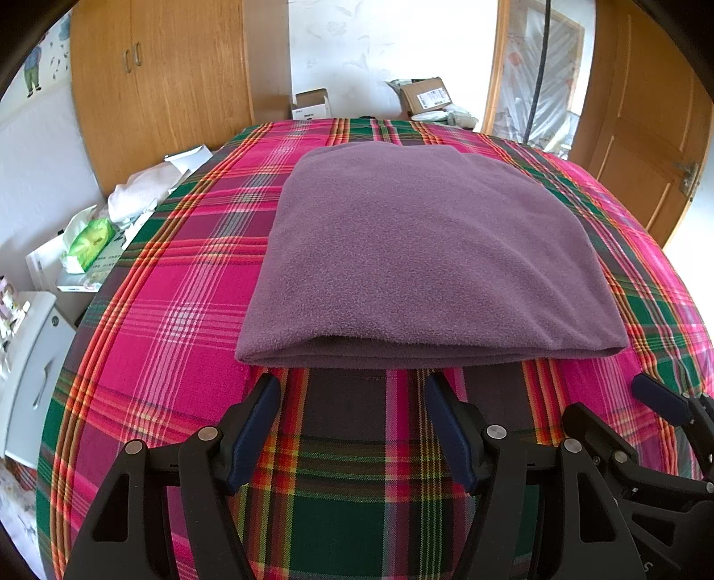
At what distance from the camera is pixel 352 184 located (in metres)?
0.147

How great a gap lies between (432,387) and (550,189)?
362 millimetres

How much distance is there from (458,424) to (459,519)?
52 mm

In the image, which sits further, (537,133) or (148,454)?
(537,133)

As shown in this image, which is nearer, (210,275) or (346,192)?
(346,192)

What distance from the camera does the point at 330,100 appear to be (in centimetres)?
105.8

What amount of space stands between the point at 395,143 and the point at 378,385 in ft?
1.142

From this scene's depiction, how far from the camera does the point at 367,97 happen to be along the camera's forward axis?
104.4 centimetres

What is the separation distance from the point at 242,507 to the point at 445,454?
8.7 cm

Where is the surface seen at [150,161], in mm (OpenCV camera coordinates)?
(-767, -542, 706)

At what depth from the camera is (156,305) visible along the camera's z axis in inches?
6.06

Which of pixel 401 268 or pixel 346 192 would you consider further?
pixel 346 192

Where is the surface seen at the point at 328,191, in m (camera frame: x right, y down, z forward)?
(-0.016, -0.065, 0.146)

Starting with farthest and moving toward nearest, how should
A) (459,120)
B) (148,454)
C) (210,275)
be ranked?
(459,120), (210,275), (148,454)

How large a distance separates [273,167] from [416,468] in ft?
1.042

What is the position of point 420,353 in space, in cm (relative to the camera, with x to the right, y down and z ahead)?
(2.6, 1.9, 10.8)

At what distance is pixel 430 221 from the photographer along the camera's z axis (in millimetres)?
127

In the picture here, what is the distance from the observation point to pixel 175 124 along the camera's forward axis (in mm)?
619

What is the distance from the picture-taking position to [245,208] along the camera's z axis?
224mm

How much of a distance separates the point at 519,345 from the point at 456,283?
0.124 feet

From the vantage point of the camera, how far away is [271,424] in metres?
0.100

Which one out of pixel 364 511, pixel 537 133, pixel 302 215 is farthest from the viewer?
pixel 537 133

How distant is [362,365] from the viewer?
122 mm
